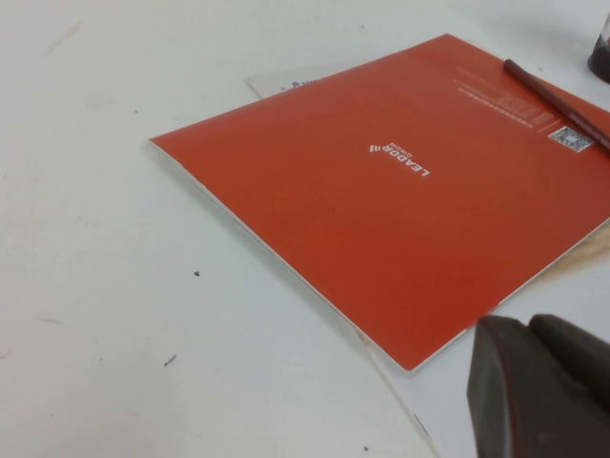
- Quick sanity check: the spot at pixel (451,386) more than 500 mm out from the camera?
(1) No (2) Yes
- 1
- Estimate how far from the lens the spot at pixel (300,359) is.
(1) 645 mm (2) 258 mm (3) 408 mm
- 2
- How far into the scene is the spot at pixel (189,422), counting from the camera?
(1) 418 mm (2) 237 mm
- 2
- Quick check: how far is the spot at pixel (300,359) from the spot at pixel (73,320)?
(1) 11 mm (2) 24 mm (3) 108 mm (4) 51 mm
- 3
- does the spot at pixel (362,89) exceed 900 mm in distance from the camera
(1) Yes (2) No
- 2
